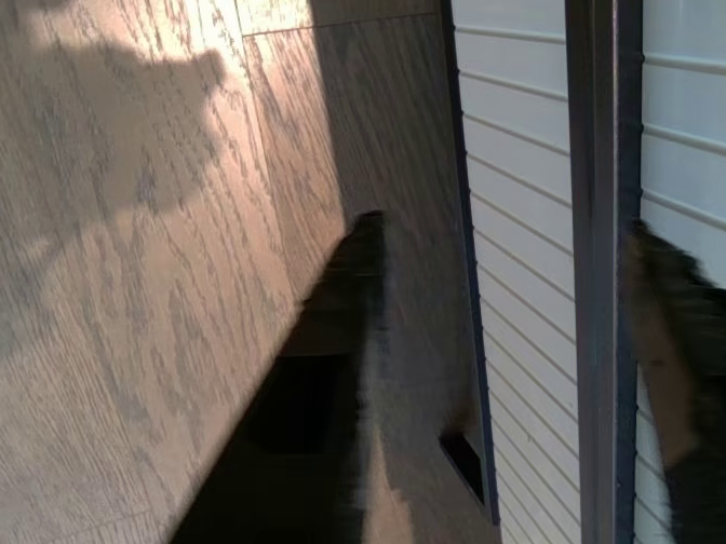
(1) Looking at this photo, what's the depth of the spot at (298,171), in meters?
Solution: 0.457 meters or so.
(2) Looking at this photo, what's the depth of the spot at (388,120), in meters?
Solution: 0.460 meters or so.
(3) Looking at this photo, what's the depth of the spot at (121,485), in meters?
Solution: 0.507 meters or so.
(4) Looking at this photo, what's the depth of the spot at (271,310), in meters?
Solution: 0.487 meters or so.
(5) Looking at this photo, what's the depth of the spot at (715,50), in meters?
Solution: 0.172 meters or so.
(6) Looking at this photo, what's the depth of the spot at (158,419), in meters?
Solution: 0.496 meters or so.
